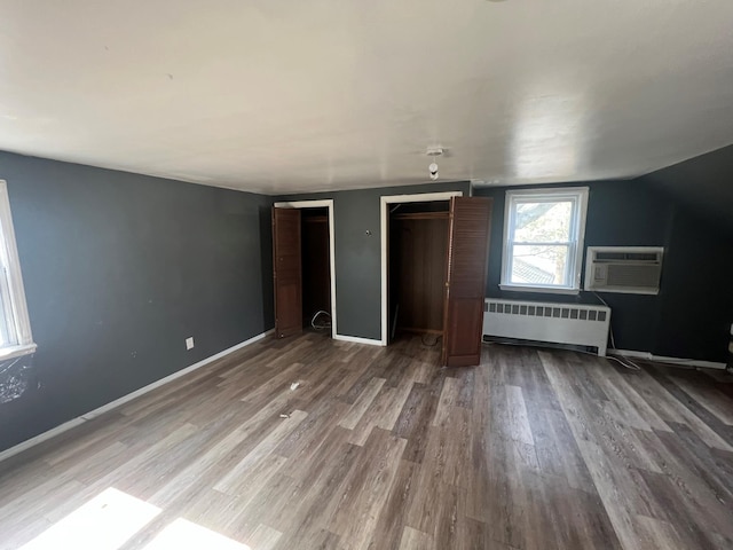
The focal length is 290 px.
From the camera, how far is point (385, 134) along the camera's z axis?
67.7 inches

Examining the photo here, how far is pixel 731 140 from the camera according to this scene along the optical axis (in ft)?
6.27

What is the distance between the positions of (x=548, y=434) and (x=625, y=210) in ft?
9.69

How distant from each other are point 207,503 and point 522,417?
2.40 m

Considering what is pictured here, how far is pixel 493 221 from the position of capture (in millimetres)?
4082

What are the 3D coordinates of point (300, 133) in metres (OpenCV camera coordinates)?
(-0.38, -0.82, 1.70)

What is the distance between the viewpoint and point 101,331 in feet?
8.39

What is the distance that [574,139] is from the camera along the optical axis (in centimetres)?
188

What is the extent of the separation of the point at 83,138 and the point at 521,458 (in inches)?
137

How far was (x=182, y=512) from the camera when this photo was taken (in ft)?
5.44

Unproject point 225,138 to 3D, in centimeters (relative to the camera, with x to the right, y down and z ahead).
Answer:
(-85, -83, 177)

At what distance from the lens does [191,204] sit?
3.26 meters

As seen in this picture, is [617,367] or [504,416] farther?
[617,367]

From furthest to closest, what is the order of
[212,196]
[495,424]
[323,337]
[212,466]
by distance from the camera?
[323,337]
[212,196]
[495,424]
[212,466]

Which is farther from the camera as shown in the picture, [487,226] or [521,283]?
[521,283]

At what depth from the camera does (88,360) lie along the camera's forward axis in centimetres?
248

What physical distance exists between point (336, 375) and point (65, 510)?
2.11 metres

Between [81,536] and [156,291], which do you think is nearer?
[81,536]

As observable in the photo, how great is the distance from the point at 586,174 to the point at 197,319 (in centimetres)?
465

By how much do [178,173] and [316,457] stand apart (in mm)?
2786

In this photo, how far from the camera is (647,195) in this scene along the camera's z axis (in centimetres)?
346

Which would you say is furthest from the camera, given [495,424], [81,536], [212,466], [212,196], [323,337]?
[323,337]

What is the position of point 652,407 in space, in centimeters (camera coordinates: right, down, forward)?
(255, 118, 263)
